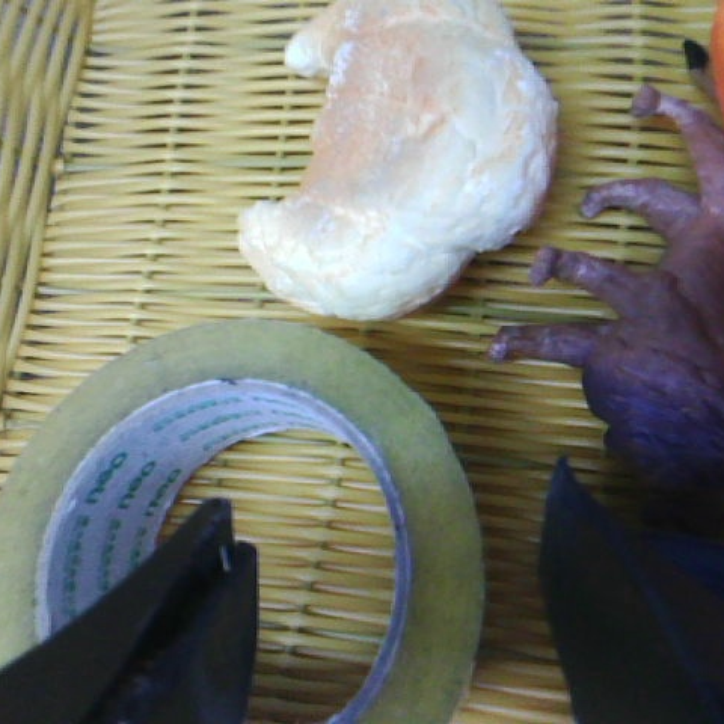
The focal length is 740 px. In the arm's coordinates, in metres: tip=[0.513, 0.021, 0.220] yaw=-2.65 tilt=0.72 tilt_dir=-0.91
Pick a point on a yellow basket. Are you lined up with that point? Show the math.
Yellow basket: at (89, 142)
Spot straight below the gripper: (423, 562)
Offset right in the picture ≈ -0.109 m
Offset up in the picture ≈ 0.139 m
Picture right, in the arm's axes = (cos(yaw), sin(yaw)) = (cos(-2.65), sin(-2.65)) = (-0.882, -0.472)
Picture up, in the arm's axes = (-sin(yaw), cos(yaw)) = (0.472, -0.882)
Move = offset right · picture right + offset up · picture up = -0.109 · (-0.882, -0.472) + 0.139 · (0.472, -0.882) = (0.162, -0.071) m
New position = tip + move = (0.513, 0.021) + (0.162, -0.071) = (0.675, -0.050) m
Distance to move = √(0.162² + (-0.071)²) = 0.177 m
Lined up (within 0.02 m)? 0.177 ≥ 0.02, so no
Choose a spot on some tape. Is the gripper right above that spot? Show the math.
Tape: at (92, 483)
Spot straight below the gripper: (423, 562)
Offset right in the picture ≈ -0.075 m
Offset up in the picture ≈ 0.020 m
Picture right, in the arm's axes = (cos(yaw), sin(yaw)) = (cos(-2.65), sin(-2.65)) = (-0.882, -0.472)
Picture up, in the arm's axes = (-sin(yaw), cos(yaw)) = (0.472, -0.882)
Move = offset right · picture right + offset up · picture up = -0.075 · (-0.882, -0.472) + 0.020 · (0.472, -0.882) = (0.076, 0.018) m
New position = tip + move = (0.513, 0.021) + (0.076, 0.018) = (0.589, 0.039) m
Distance to move = √(0.076² + 0.018²) = 0.078 m
Lined up (within 0.02 m)? 0.078 ≥ 0.02, so no
